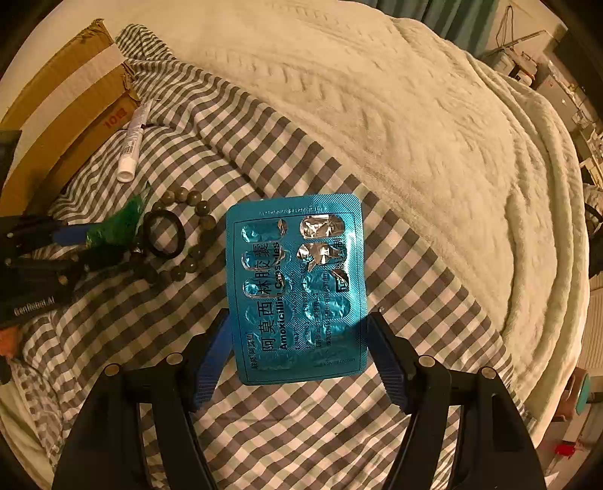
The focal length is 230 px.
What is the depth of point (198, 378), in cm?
6.3
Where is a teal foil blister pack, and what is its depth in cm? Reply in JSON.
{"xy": [298, 287], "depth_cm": 9.9}
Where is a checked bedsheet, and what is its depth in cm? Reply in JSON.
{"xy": [302, 434], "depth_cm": 12.7}
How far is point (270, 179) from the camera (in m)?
0.17
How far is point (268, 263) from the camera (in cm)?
9.9
